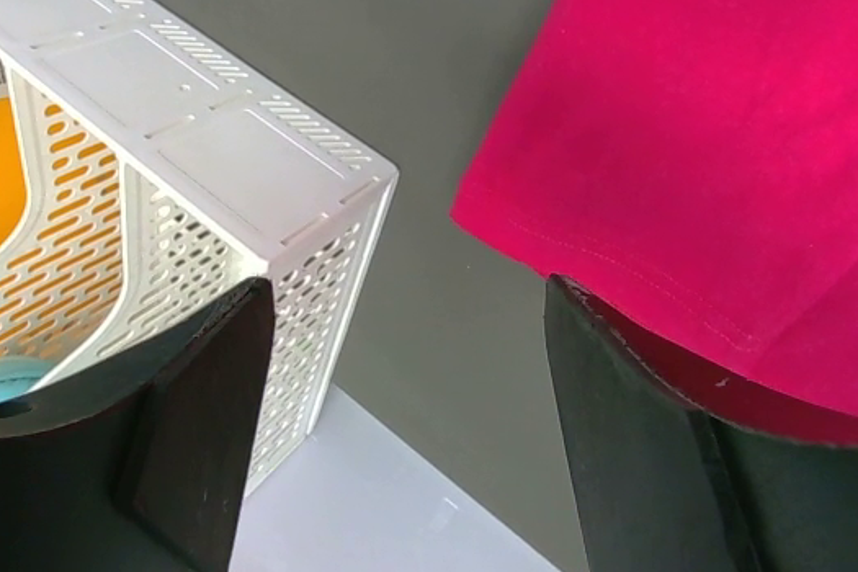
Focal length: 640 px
Is the white slotted organizer @ (x=185, y=177) close enough for the gripper's fingertips, given they can travel 10cm at most? Nope.
In this wrist-camera shot, is the red cloth @ (x=697, y=152) to the right or the left of the white slotted organizer @ (x=185, y=177)? right
Is the gripper's fingertip position short of the red cloth @ (x=697, y=152) after moving 20cm forward? Nope.
